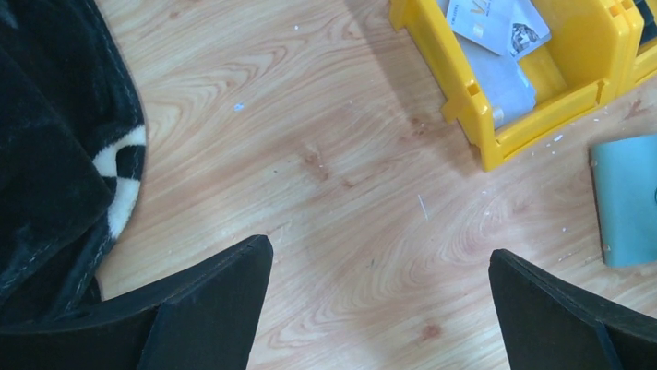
Which direction should the gripper move sideways to give the yellow bin at 591,64 a wide berth? Answer in JSON.
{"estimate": "left"}
In which horizontal direction in the image should the gripper be moved to line up with the sage-green card holder at 645,190? Answer in JSON.
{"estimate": "right"}
To get to the yellow bin at 591,64, does the sage-green card holder at 645,190 need to travel up or down in the frame? Answer in JSON.
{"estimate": "up"}
